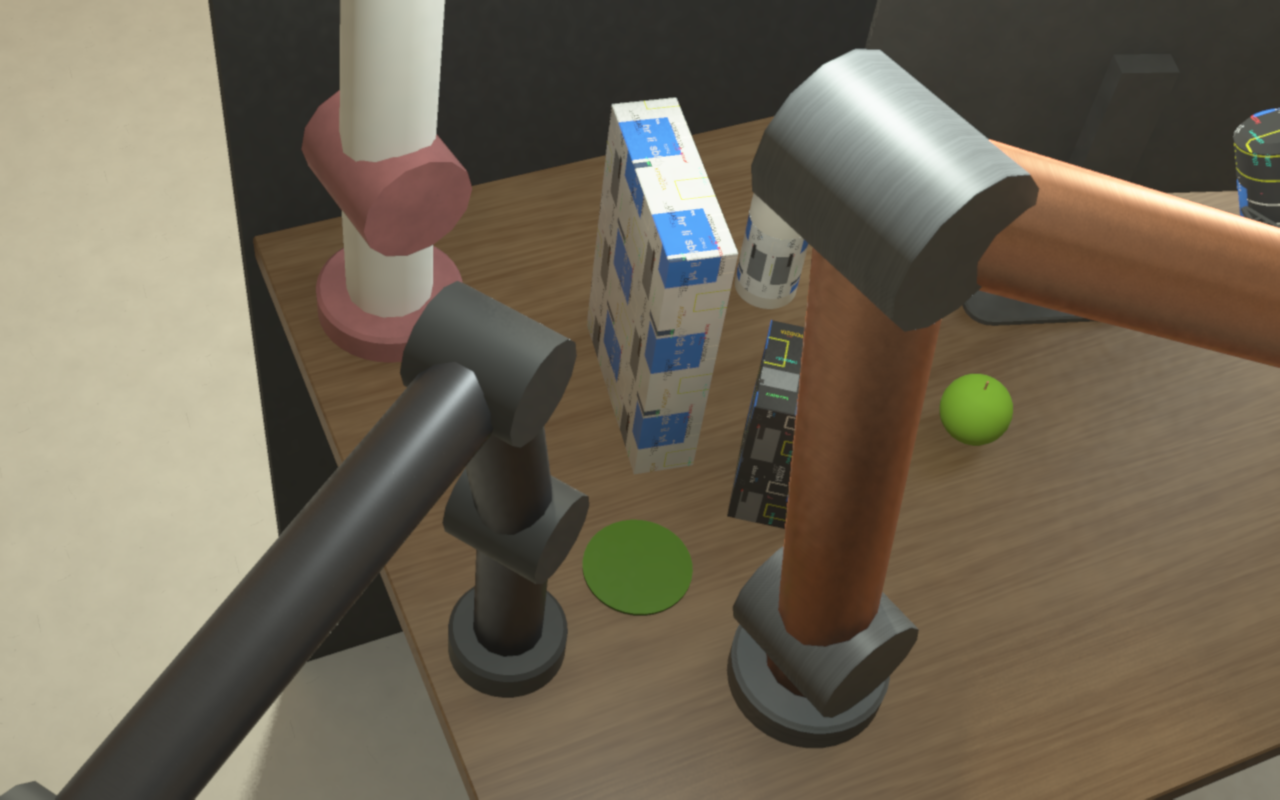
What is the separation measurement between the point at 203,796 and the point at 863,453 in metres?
1.431

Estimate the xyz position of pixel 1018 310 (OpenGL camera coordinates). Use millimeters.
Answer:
(378, 89, -1643)

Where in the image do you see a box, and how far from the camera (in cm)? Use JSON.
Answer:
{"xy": [658, 283], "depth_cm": 130.4}

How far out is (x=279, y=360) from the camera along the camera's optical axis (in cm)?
177.2

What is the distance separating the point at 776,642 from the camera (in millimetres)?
1276

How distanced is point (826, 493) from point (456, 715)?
0.423m

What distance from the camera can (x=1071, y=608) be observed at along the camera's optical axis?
144.2 centimetres

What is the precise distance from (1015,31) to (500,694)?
722 mm

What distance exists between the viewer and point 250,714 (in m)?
0.883

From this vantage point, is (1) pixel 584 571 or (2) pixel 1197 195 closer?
(1) pixel 584 571

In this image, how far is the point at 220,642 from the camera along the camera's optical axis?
0.882m

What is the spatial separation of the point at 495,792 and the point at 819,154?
0.662 metres

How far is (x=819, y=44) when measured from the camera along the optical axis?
1.740 m

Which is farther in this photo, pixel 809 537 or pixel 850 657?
pixel 850 657

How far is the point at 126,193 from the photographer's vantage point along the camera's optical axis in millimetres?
2792

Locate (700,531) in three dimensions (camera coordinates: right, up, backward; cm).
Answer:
(5.3, -11.6, -145.3)

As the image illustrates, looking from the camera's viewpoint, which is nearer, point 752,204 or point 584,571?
point 584,571

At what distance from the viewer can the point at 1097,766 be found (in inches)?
53.13
